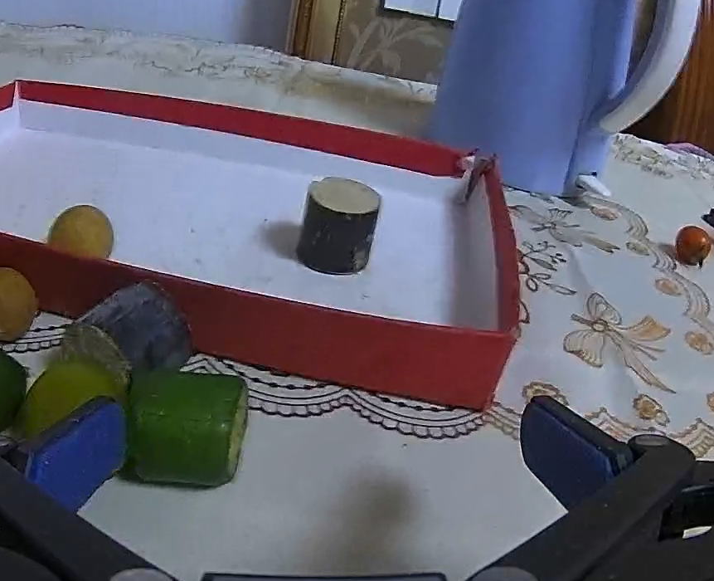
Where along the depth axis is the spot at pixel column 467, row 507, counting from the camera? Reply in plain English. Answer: The depth of the spot at pixel column 467, row 507 is 18 centimeters.
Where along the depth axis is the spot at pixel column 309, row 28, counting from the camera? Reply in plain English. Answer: The depth of the spot at pixel column 309, row 28 is 88 centimeters.
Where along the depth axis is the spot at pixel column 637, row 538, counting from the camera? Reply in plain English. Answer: The depth of the spot at pixel column 637, row 538 is 7 centimeters.
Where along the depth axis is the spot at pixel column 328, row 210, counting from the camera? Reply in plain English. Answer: The depth of the spot at pixel column 328, row 210 is 27 centimeters.
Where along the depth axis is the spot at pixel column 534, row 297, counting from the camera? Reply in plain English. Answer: The depth of the spot at pixel column 534, row 297 is 30 centimeters.
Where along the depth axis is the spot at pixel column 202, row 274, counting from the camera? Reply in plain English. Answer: The depth of the spot at pixel column 202, row 274 is 26 centimeters.
